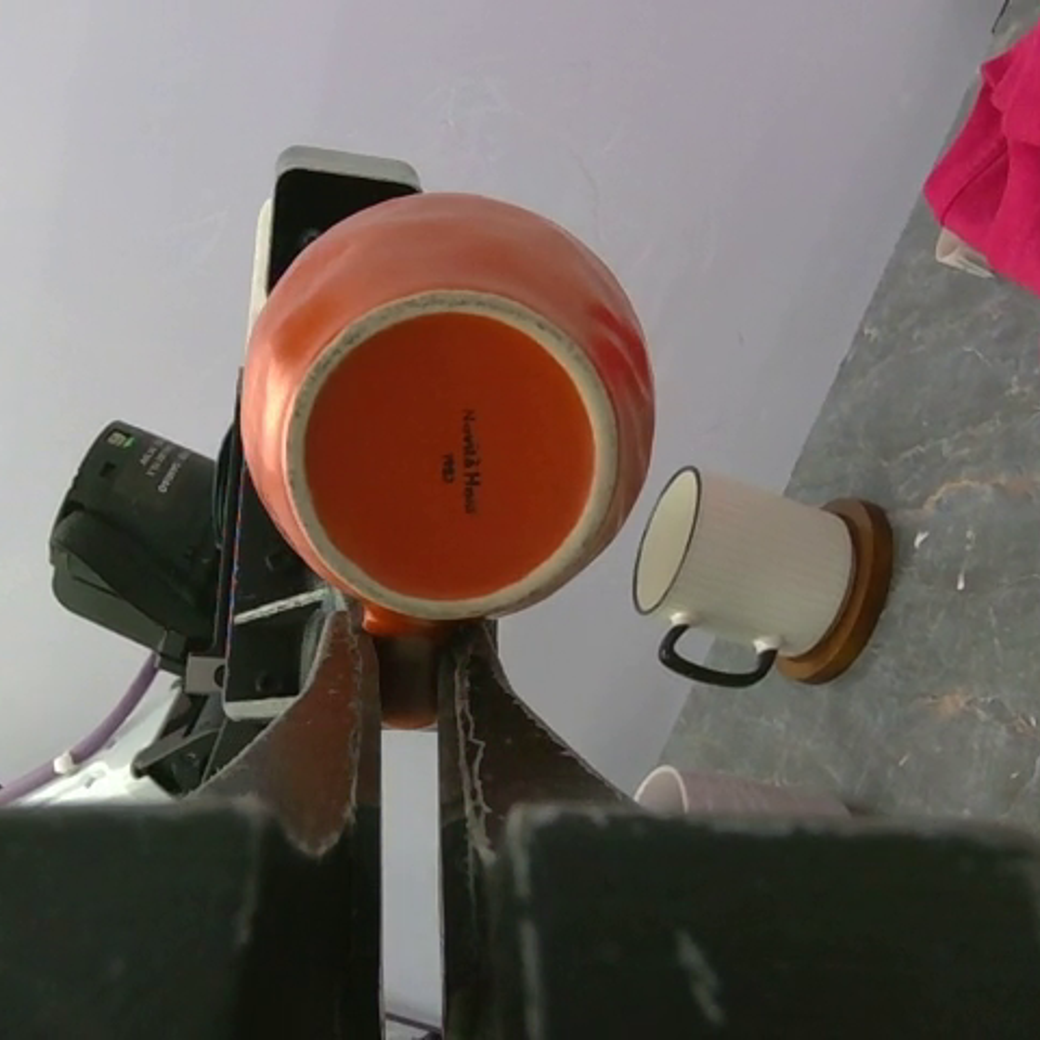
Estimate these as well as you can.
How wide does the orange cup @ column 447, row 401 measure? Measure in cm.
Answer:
5.0 centimetres
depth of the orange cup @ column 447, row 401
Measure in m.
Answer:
0.102 metres
